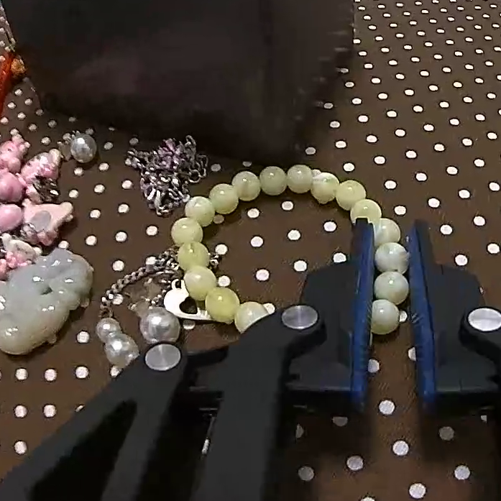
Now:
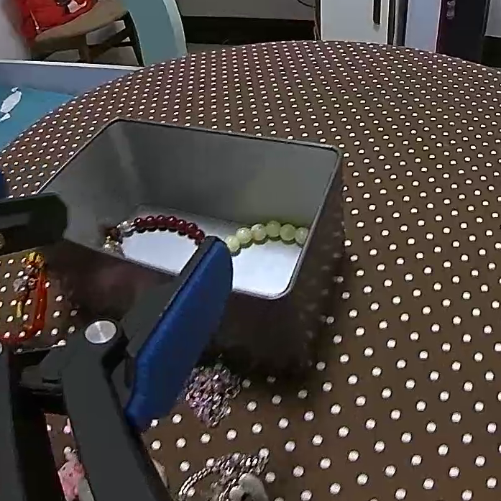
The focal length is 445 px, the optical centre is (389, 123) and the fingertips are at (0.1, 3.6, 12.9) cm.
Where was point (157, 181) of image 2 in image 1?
out of view
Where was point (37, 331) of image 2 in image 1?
out of view
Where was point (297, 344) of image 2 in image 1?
[285, 115]
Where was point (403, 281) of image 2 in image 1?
[416, 84]
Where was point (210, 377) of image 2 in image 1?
[171, 151]
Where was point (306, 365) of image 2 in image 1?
[292, 148]
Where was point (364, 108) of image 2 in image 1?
out of view
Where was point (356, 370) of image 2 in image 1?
[355, 155]
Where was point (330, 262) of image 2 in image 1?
[331, 54]
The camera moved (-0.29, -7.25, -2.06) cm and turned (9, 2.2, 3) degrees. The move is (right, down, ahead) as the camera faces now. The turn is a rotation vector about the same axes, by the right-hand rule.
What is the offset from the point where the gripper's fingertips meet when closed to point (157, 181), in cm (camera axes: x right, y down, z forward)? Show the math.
Match in image 1: out of view, so can't triangulate
Depth ≈ 24.5 cm
Right of the camera ≈ -14.3 cm
Down from the camera ≈ 3.5 cm
From the fingertips = (right, down, depth) - fingertips = (-14.3, 3.5, 24.5) - (0.1, 3.6, 12.9) = (-14.4, -0.1, 11.6) cm
Would the fingertips close on that exact spot? no
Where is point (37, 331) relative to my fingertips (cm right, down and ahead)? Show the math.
Match in image 1: out of view, so can't triangulate
Depth ≈ 15.1 cm
Right of the camera ≈ -17.6 cm
Down from the camera ≈ 10.4 cm
From the fingertips = (right, down, depth) - fingertips = (-17.6, 10.4, 15.1) - (0.1, 3.6, 12.9) = (-17.7, 6.8, 2.2) cm
Would the fingertips close on that exact spot? no
